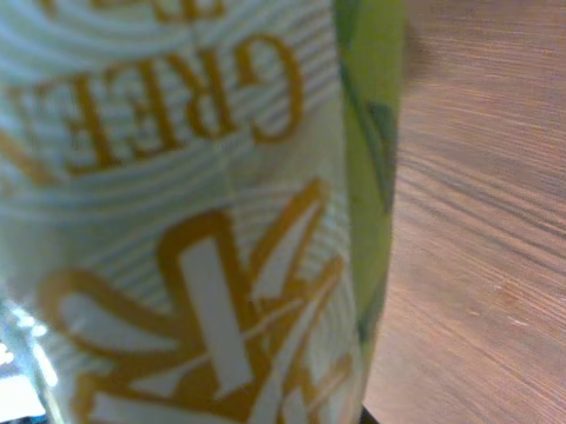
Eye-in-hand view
1. For this image, determine the depth of the spot at column 541, row 260.
Options: 23.3 centimetres | 114.8 centimetres | 39.6 centimetres | 67.4 centimetres
23.3 centimetres
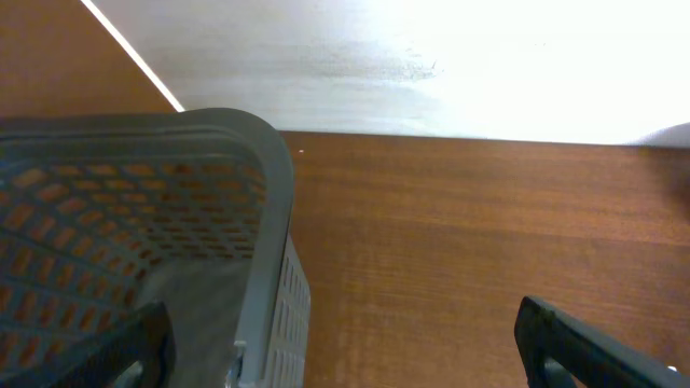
2. For this image, determine the depth of the spot at column 150, row 269.
Options: 86.1 centimetres | 27.6 centimetres | 48.7 centimetres
48.7 centimetres
